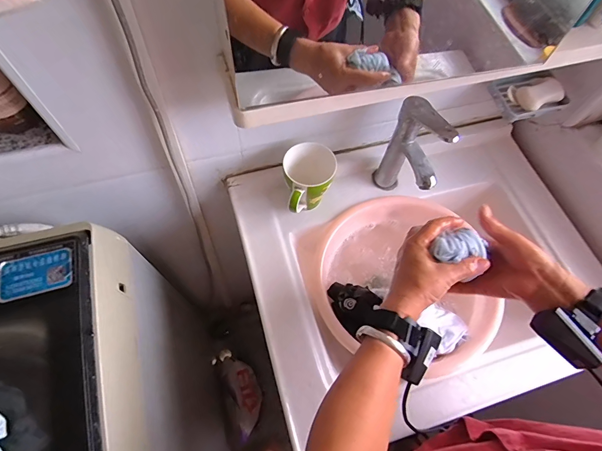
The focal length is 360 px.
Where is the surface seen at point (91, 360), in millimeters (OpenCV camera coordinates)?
(-246, 159, 419)

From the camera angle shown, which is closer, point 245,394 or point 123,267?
point 123,267

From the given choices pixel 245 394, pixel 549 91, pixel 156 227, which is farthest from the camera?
pixel 245 394

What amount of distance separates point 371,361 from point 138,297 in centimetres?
39.8

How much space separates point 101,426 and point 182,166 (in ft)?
1.21

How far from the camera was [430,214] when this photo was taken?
684mm

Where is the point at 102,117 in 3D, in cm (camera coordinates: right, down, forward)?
(-26.6, -14.6, 48.0)

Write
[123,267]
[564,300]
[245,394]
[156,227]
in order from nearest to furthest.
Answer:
[564,300], [123,267], [156,227], [245,394]

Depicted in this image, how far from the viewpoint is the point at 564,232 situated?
26.80 inches

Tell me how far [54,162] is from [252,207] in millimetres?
310

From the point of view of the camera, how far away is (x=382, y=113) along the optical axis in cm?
63.3

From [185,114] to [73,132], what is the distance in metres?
0.15

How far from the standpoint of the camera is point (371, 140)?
0.69m

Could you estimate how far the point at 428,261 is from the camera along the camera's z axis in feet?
1.45

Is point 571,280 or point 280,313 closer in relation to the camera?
point 571,280

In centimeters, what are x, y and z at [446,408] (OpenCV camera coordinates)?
(21.0, 26.4, 51.4)

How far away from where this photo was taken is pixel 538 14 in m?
0.76

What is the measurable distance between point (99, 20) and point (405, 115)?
41.6 centimetres

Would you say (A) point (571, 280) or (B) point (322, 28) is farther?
(B) point (322, 28)

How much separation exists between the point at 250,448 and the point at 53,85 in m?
1.22

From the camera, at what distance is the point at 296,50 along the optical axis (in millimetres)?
633

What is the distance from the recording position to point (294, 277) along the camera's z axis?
616mm

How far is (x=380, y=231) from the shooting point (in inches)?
27.84
